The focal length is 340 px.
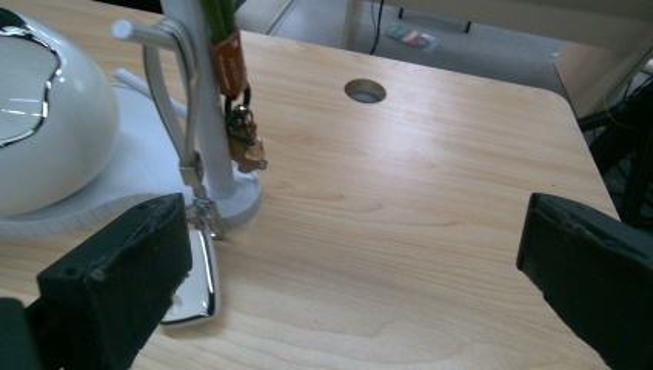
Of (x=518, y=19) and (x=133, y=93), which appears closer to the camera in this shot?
(x=133, y=93)

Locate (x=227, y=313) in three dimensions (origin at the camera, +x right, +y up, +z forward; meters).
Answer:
(-0.064, -0.084, 0.216)

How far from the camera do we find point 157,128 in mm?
300

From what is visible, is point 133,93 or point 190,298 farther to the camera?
point 133,93

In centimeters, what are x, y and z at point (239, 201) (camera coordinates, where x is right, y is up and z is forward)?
(-6.6, -1.3, 25.8)

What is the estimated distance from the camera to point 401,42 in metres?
1.879

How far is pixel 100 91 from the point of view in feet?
0.726

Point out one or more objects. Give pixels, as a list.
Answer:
- tag (193, 278)

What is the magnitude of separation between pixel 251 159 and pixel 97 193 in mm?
119

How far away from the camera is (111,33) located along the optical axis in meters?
0.425

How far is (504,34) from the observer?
2.069m

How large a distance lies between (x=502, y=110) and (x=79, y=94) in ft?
1.337

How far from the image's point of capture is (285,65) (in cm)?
41.3

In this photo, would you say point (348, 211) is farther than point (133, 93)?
No

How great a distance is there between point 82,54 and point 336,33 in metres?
1.865

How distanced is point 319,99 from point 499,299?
259 millimetres

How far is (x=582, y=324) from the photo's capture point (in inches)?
2.71

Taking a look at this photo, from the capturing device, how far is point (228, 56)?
0.571 feet
